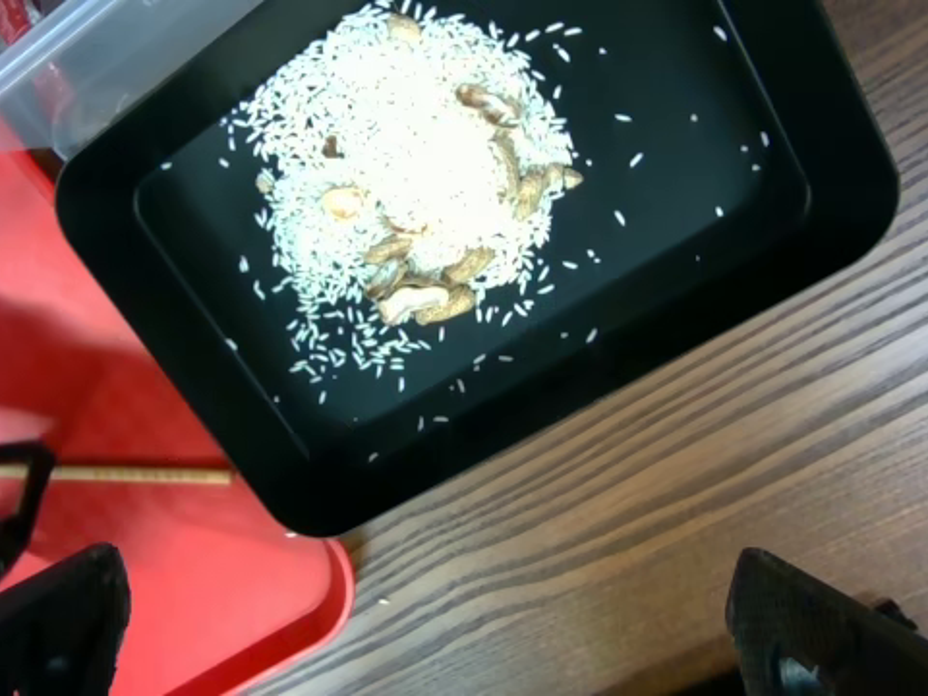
does the gripper need to shift left to line up with the black tray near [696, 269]
Return JSON.
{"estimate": false}
Please tell me the depth of the black tray as seen from the camera. Answer in mm. Return JSON.
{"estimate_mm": 262}
